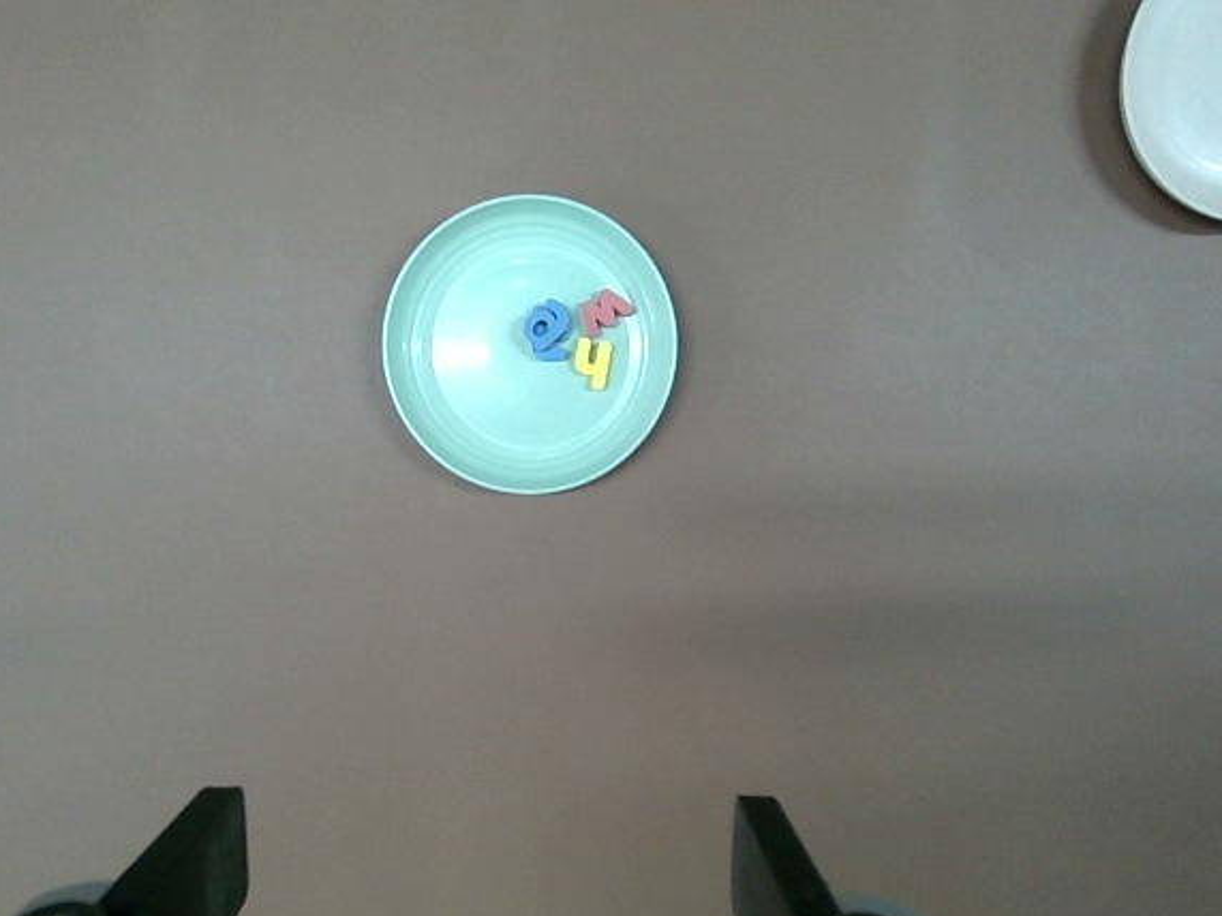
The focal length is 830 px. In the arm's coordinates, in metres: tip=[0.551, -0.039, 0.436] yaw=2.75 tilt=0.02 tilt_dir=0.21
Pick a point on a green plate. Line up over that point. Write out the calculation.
Green plate: at (516, 422)
Going straight down, the gripper lands at: (539, 549)
Error right in the image: about -0.015 m
Error up in the image: about 0.091 m
Image right, in the arm's axes = (cos(yaw), sin(yaw)) = (cos(2.75), sin(2.75)) = (-0.924, 0.382)
Image up, in the arm's axes = (-sin(yaw), cos(yaw)) = (-0.382, -0.924)
Move = error right * image right + error up * image up = -0.015 * (-0.924, 0.382) + 0.091 * (-0.382, -0.924) = (-0.021, -0.090) m
New position = tip + move = (0.551, -0.039) + (-0.021, -0.090) = (0.530, -0.129) m
Length of the move = sqrt((-0.021)^2 + (-0.090)^2) = 0.092 m
Lined up before moving (within 0.02 m)? 0.092 >= 0.02, so no
